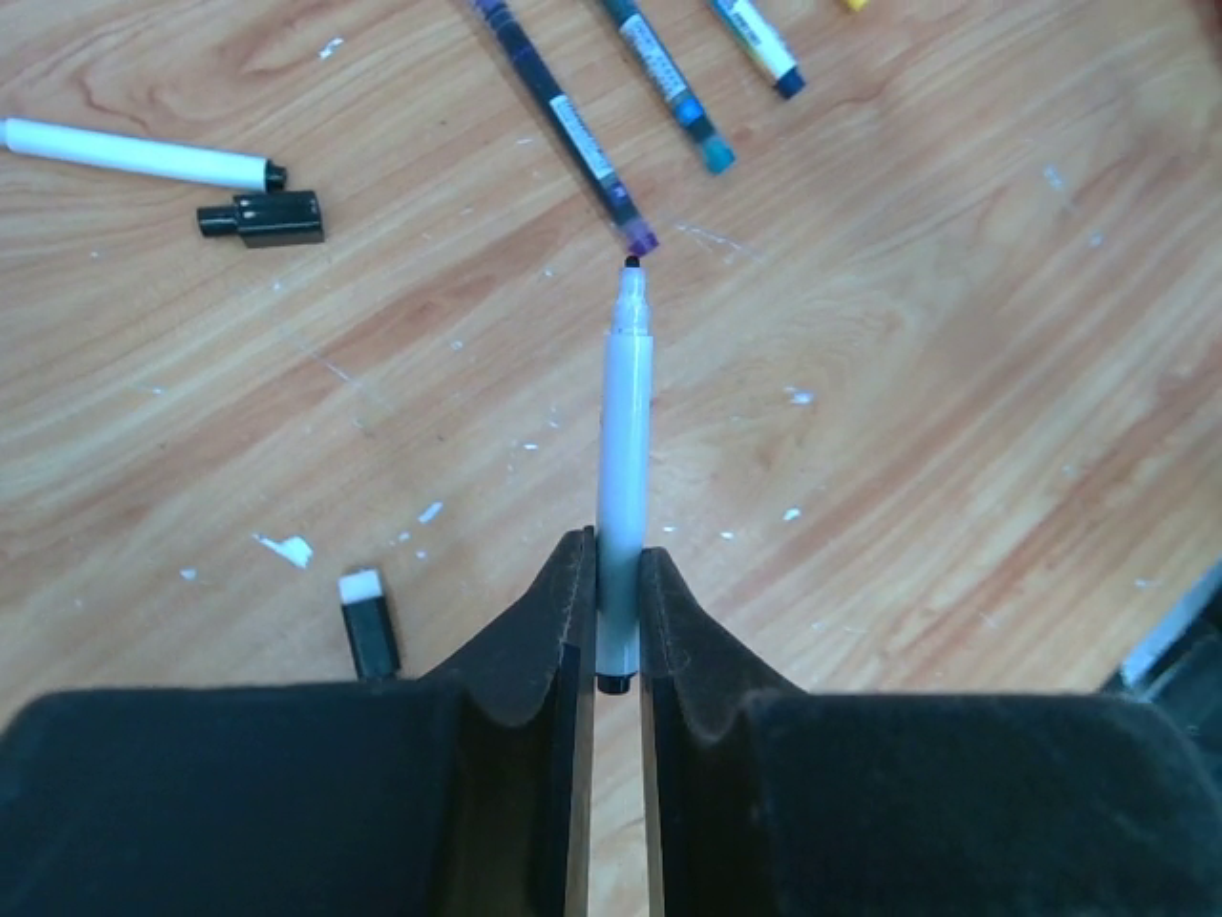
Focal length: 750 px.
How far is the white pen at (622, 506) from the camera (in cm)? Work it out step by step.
True size ≈ 8.0 cm
Edges: (615, 692), (632, 257)
Size in pixels = √((632 − 615)² + (692 − 257)²) = 435 px
Distance from the camera = focal length × true size ÷ size in pixels = 750 × 8.0 ÷ 435 = 13.8 cm
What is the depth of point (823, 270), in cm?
27.9
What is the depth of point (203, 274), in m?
0.221
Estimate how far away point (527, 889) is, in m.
0.068
